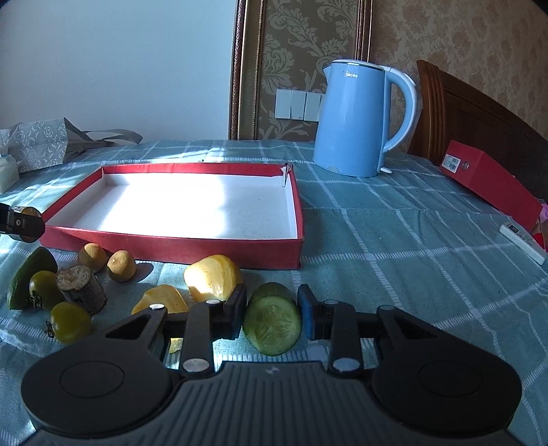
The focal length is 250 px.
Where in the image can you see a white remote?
(522, 237)

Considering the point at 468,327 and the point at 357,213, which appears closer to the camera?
the point at 468,327

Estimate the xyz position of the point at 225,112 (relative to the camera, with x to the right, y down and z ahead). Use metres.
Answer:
(-0.137, -0.346, 0.706)

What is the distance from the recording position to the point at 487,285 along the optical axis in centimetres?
22.5

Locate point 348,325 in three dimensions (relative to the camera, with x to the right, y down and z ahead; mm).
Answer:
(25, 32, 77)

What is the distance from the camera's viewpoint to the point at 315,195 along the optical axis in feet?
1.27

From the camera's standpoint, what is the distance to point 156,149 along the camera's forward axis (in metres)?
0.55

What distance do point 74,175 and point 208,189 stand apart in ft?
1.08

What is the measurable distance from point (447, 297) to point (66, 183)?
0.62 m

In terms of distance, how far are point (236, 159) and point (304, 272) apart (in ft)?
1.12

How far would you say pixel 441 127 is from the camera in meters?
0.70

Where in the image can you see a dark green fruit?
(27, 274)

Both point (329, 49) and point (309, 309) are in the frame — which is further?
point (329, 49)

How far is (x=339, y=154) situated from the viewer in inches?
18.67

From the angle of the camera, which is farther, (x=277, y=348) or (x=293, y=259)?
(x=293, y=259)

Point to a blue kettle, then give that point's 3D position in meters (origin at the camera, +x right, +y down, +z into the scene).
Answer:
(356, 117), at (0.162, -0.211, 0.437)

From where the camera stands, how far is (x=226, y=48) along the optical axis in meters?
0.61

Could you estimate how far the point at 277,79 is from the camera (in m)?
0.64

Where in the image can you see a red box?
[490, 178]

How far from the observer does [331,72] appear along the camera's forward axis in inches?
17.28

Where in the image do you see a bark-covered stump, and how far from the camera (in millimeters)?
[81, 286], 154 millimeters

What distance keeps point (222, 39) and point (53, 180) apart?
58.7 centimetres
